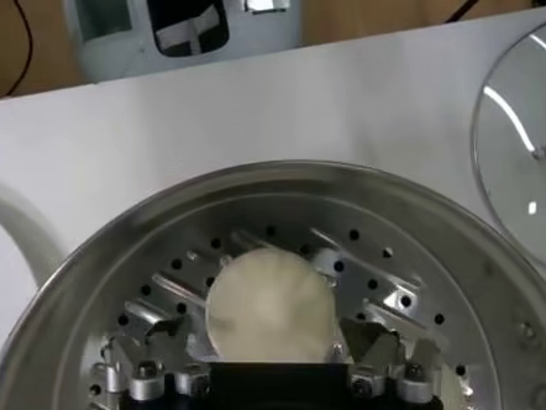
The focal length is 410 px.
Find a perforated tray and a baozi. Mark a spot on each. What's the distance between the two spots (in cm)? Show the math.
Perforated tray: pixel (392, 278), depth ≈ 26.0 cm
Baozi: pixel (271, 306), depth ≈ 24.2 cm
Difference across the image ≈ 7.9 cm
Depth difference = 26.0 − 24.2 = 1.8 cm
Total distance = √(difference across the image² + depth difference²) = √(7.9² + 1.8²) = 8.1 cm
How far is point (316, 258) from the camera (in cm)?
25.8
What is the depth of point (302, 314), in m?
0.241
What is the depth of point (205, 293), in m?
0.254
